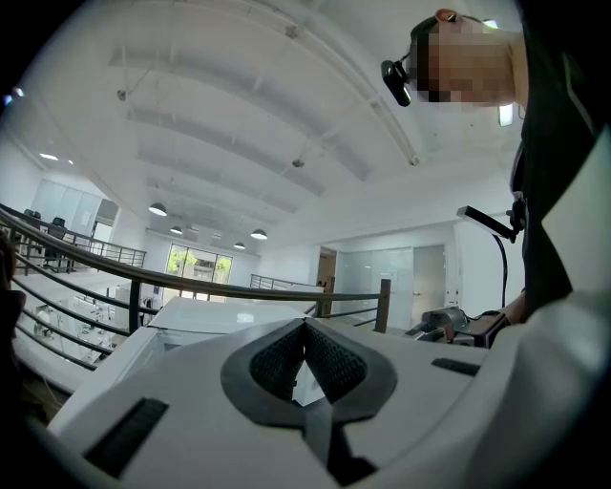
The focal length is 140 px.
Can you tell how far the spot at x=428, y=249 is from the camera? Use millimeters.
The spot at x=428, y=249 lies at roughly 3454 millimeters from the camera.
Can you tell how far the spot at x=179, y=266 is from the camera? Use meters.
The spot at x=179, y=266 has a depth from the camera of 5.246 meters.
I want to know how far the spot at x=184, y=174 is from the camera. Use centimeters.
The estimated depth of the spot at x=184, y=174 from the camera is 328.7 centimeters.
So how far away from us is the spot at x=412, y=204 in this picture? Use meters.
The distance between the lens and the spot at x=412, y=204 is 2.305 meters.
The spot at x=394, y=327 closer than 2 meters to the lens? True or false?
False.
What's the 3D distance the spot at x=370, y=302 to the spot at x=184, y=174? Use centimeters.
The actual distance between the spot at x=370, y=302 and the spot at x=184, y=174 is close to 706.9 centimeters.
